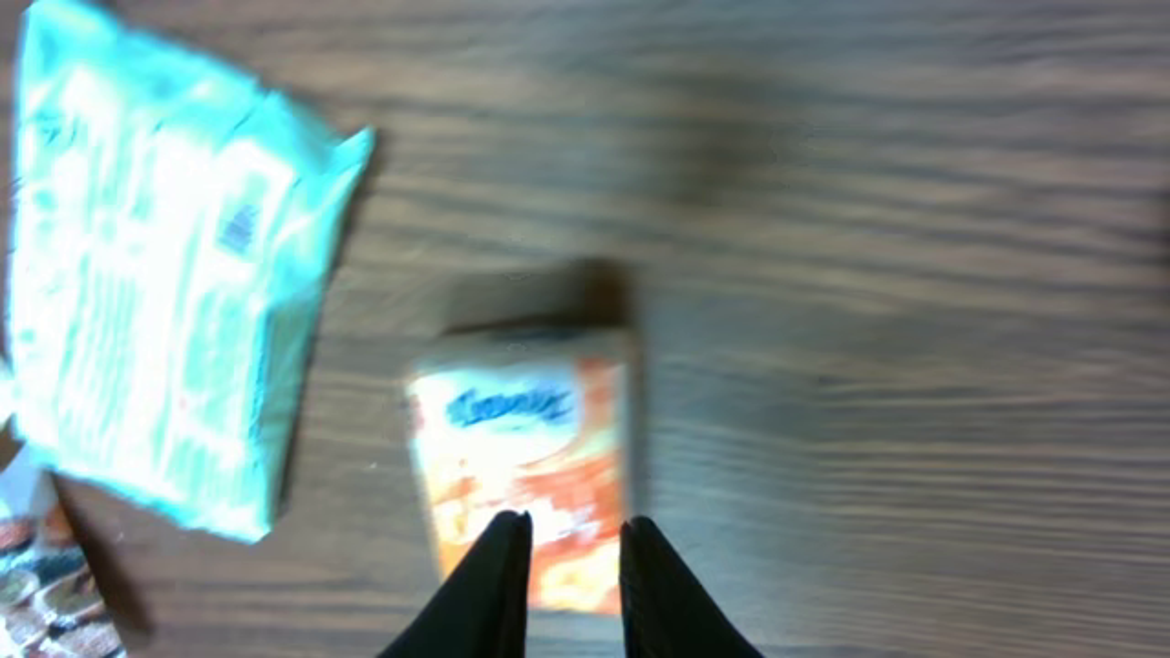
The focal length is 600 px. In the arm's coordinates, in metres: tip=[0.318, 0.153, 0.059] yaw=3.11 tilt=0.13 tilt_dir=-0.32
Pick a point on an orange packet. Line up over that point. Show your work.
Orange packet: at (514, 393)
Where the gripper would land: (604, 412)
Gap right in the picture ~ -0.020 m
Gap up in the picture ~ 0.004 m
Picture right, in the arm's axes = (cos(yaw), sin(yaw)) = (cos(3.11), sin(3.11)) = (-1.000, 0.032)
Picture up, in the arm's axes = (-sin(yaw), cos(yaw)) = (-0.032, -1.000)
Move = gap right * picture right + gap up * picture up = -0.020 * (-1.000, 0.032) + 0.004 * (-0.032, -1.000) = (0.020, -0.005) m
New position = tip + move = (0.318, 0.153) + (0.020, -0.005) = (0.338, 0.148) m
Distance to move = sqrt(0.020**2 + (-0.005)**2) = 0.021 m
Already lined up (within 0.02 m)? 0.021 >= 0.02, so no
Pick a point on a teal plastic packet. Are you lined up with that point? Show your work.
Teal plastic packet: at (189, 176)
Where the gripper would land: (604, 412)
Gap right in the picture ~ -0.097 m
Gap up in the picture ~ 0.049 m
Picture right, in the arm's axes = (cos(yaw), sin(yaw)) = (cos(3.11), sin(3.11)) = (-1.000, 0.032)
Picture up, in the arm's axes = (-sin(yaw), cos(yaw)) = (-0.032, -1.000)
Move = gap right * picture right + gap up * picture up = -0.097 * (-1.000, 0.032) + 0.049 * (-0.032, -1.000) = (0.095, -0.052) m
New position = tip + move = (0.318, 0.153) + (0.095, -0.052) = (0.413, 0.101) m
Distance to move = sqrt(0.095**2 + (-0.052)**2) = 0.108 m
Lined up (within 0.02 m)? 0.108 >= 0.02, so no
